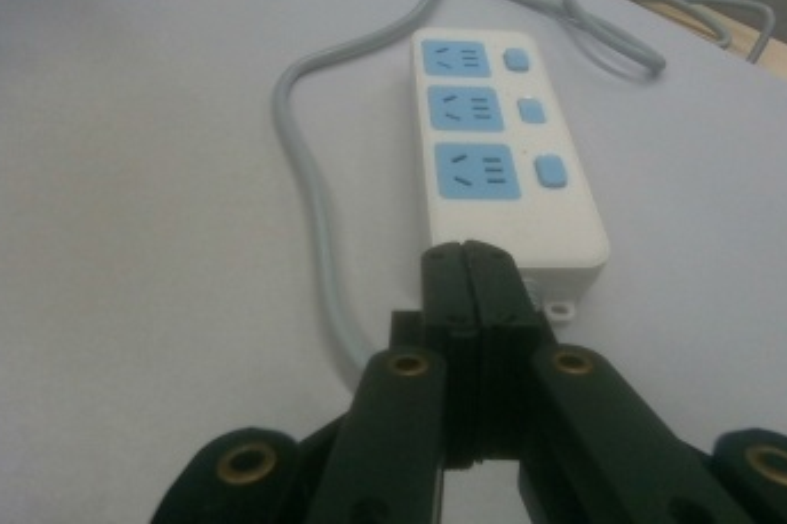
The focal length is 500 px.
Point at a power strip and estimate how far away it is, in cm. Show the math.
Position in the image: (509, 191)
Edge pixels: (426, 182), (579, 166)
Size in the image = √((579 - 426)² + (182 - 166)²) = 154 px
Physical size ≈ 6.9 cm
Depth = focal length · physical size / size in the image = 500 · 6.9 / 154 = 22.4 cm
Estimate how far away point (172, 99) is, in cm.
26.8
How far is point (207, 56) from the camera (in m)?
0.29
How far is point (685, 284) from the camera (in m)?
0.22
